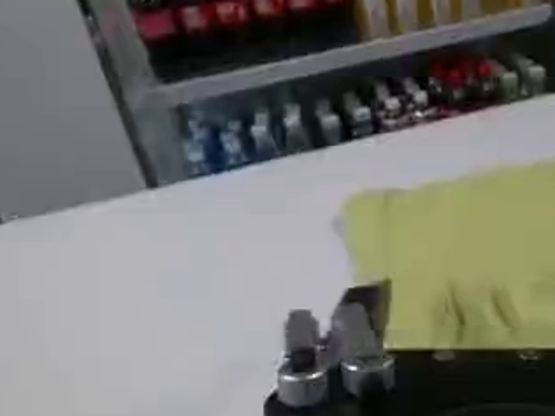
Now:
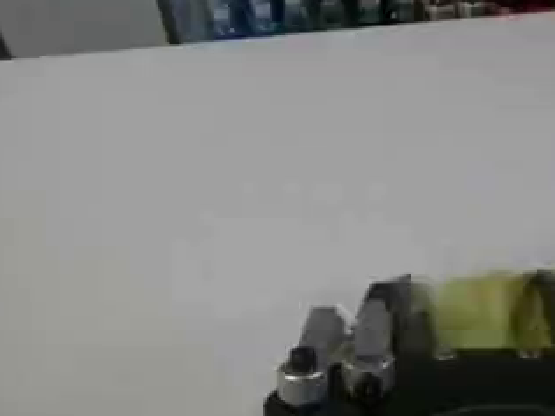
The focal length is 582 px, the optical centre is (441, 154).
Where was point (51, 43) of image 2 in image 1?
[41, 204]
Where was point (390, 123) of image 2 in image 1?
[319, 229]
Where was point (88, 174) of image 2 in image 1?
[72, 307]
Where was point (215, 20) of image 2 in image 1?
[190, 161]
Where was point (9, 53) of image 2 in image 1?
[1, 220]
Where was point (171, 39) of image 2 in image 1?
[149, 184]
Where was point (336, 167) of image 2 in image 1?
[273, 271]
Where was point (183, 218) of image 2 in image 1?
[149, 329]
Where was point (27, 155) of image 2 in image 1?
[20, 300]
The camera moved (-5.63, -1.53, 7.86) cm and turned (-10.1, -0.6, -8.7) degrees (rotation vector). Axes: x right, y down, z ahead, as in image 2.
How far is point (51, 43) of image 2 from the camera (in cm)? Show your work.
Match in image 1: (41, 204)
Lens distortion: small
With the camera's turn undone = (41, 204) rotated by (10.1, 0.6, 8.7) degrees = (51, 41)
Shift in y = 41 - 43 = -2 px, too small to triangulate
Depth by eye ~ 164.3 cm
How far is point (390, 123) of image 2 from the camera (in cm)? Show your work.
Match in image 1: (319, 229)
Lens distortion: small
With the camera's turn undone = (319, 229) rotated by (10.1, 0.6, 8.7) degrees = (324, 108)
Shift in x = 324 - 390 = -66 px
Pixels from centre = 324 - 441 = -117 px
Depth = (focal length * move right - pixels from centre * move ahead) / shift = (582 * (-5.63) - (-117) * 7.86) / (-66) = (-3276.66 - (-919.62)) / (-66) = -2357.04 / (-66) = 35.7 cm
